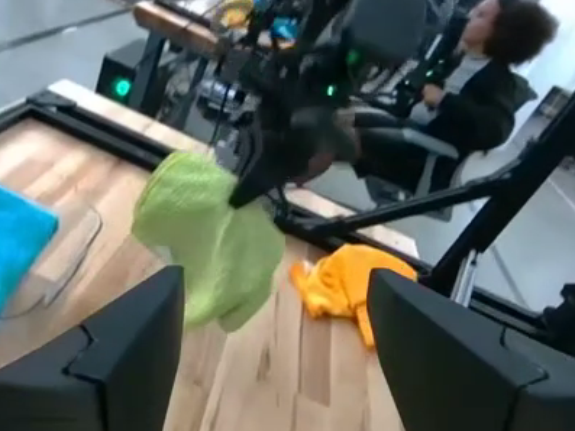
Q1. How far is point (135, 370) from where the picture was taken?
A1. About 6.8cm.

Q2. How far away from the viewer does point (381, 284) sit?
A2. About 10.0cm.

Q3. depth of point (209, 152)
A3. About 88.6cm.

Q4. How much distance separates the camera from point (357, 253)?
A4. About 71.2cm.

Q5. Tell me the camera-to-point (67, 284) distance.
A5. About 49.8cm.

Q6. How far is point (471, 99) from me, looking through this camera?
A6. About 193.3cm.

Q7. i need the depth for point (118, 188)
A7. About 68.3cm.

